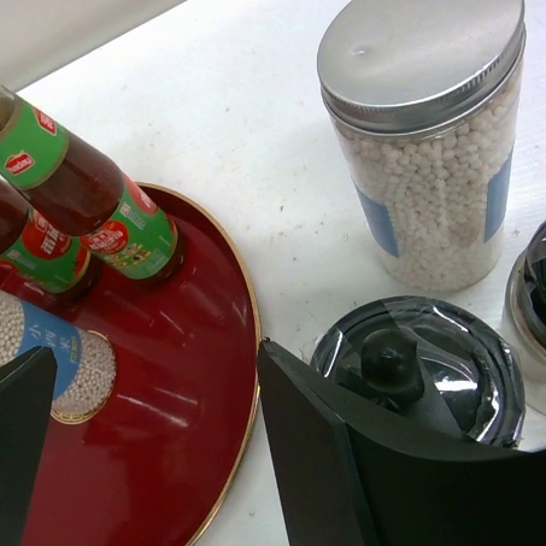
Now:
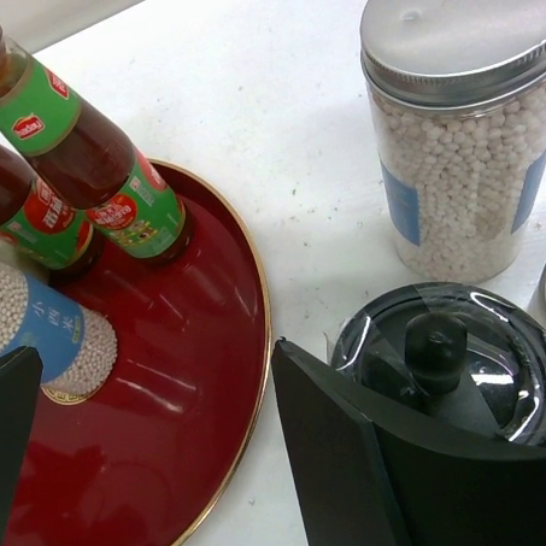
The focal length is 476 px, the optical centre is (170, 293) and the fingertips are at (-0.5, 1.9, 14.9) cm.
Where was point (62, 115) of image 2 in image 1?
[50, 150]
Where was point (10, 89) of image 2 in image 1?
[0, 130]
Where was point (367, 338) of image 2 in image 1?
[339, 352]
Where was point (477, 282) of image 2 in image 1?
[459, 290]
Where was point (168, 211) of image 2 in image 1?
[160, 233]
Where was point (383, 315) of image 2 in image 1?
[354, 329]
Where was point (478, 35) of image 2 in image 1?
[422, 66]
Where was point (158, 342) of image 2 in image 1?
[157, 359]
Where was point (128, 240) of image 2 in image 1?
[122, 263]
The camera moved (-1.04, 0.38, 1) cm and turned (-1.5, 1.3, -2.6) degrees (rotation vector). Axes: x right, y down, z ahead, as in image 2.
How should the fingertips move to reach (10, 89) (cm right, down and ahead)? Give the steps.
In image 1: (0, 130)
Lens distortion: small
Without the rotation = (0, 130) rotated by (1.5, -1.3, 2.6) degrees = (-6, 107)
Disparity in y = 107 - 89 = 18 px
Pixels from centre = 107 - 293 = -186 px
Depth = (focal length * move down - pixels from centre * move ahead) / disparity = (476 * 0.38 - (-186) * 1) / 18 = (180.88 - (-186)) / 18 = 366.88 / 18 = 20.4 cm
Right of the camera ≈ -7.0 cm
Down from the camera ≈ -8.8 cm
Offset = (right, down, depth) - fingertips = (-7.0, -8.8, 20.4) - (-0.5, 1.9, 14.9) = (-6.5, -10.7, 5.5) cm
If I closed now, would that point be between the fingertips? no
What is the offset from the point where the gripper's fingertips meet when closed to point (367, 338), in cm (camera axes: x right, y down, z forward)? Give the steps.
In image 1: (339, 352)
Lens distortion: small
Without the rotation = (339, 352) rotated by (1.5, -1.3, 2.6) degrees = (324, 346)
Disparity in x = 324 - 367 = -43 px
Pixels from centre = 324 - 170 = 154 px
Depth = (focal length * move right - pixels from centre * move ahead) / disparity = (476 * (-1.04) - 154 * 1) / (-43) = (-495.04 - 154) / (-43) = -649.04 / (-43) = 15.1 cm
Right of the camera = (x - centre x) * depth / focal length = (367 - 170) * 15.1 / 476 = 6.2 cm
Down from the camera = (y - centre y) * depth / focal length = (338 - 293) * 15.1 / 476 = 1.4 cm
Offset = (right, down, depth) - fingertips = (6.2, 1.4, 15.1) - (-0.5, 1.9, 14.9) = (6.7, -0.5, 0.2) cm
If I closed now, would that point be between the fingertips? no
